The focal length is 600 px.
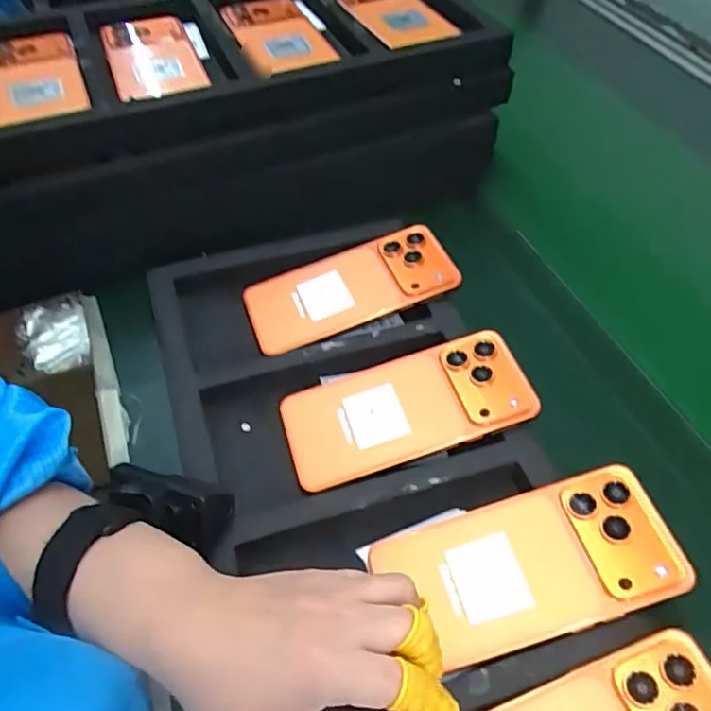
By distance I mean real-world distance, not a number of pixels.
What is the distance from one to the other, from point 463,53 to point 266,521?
0.439 m

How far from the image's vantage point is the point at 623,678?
292 millimetres

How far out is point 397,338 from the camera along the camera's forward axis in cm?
44.8

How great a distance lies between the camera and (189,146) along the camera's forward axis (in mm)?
484

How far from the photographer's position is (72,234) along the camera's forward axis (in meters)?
0.482

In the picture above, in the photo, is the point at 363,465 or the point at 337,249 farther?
the point at 337,249

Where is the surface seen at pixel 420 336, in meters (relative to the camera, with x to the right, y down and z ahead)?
(0.048, -0.014, 0.447)

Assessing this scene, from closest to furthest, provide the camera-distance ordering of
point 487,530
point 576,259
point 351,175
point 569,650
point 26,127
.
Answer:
point 569,650 → point 487,530 → point 26,127 → point 351,175 → point 576,259

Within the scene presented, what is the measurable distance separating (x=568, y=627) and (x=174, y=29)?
58.7 cm

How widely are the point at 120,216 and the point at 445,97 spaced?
307mm

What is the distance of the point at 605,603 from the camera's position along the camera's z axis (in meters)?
0.317

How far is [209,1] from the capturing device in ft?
1.903

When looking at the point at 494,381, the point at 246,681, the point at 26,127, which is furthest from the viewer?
the point at 26,127

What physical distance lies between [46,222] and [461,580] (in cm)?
40.2

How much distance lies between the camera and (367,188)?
1.775 ft

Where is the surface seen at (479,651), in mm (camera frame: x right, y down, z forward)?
(65, 154, 312)

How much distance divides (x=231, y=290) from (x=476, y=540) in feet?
0.908

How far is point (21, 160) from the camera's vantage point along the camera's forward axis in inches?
17.61

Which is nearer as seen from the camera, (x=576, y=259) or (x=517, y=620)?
(x=517, y=620)

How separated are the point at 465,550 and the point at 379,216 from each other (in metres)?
0.310

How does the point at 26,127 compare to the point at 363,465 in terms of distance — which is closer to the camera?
the point at 363,465

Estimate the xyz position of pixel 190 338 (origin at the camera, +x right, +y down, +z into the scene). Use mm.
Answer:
(-127, -13, 462)

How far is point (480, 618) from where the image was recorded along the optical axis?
0.321 m
